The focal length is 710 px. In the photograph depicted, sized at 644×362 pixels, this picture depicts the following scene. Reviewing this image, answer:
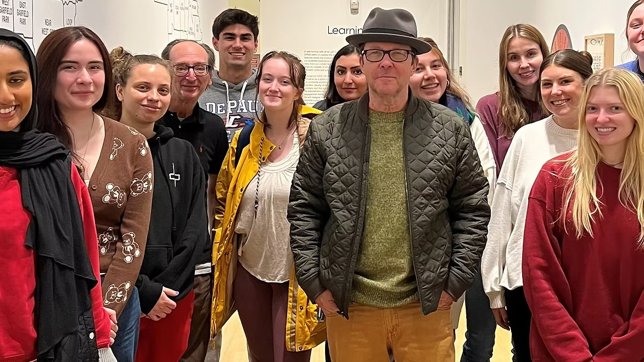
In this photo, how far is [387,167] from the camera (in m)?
2.31

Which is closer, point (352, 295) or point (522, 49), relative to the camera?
point (352, 295)

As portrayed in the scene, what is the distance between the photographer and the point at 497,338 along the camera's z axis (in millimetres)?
4912

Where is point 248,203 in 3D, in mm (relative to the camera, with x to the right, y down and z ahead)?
(-286, 86, 2830)

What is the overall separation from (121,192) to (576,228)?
143 centimetres

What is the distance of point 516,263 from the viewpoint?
254cm

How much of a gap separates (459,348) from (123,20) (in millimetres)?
2888

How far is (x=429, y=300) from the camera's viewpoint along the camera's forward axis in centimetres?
226

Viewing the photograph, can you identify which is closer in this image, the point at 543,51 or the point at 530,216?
the point at 530,216

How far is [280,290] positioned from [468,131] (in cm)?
98

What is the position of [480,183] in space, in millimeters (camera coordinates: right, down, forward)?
(534, 9, 2364)

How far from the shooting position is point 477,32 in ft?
21.7

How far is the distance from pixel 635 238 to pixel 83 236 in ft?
5.21

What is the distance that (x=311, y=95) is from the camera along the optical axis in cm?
894

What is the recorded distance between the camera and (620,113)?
7.07 ft

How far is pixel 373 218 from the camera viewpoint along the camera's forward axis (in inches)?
90.8

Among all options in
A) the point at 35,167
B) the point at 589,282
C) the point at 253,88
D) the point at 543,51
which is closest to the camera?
the point at 35,167

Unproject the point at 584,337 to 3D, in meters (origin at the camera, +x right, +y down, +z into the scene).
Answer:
(0.81, 0.48, 2.15)

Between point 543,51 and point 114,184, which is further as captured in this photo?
point 543,51

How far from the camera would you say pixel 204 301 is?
3.04 meters

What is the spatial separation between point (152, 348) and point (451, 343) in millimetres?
1118

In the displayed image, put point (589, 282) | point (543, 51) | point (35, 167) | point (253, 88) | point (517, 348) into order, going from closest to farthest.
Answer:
point (35, 167), point (589, 282), point (517, 348), point (543, 51), point (253, 88)

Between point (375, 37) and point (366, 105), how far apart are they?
242 mm
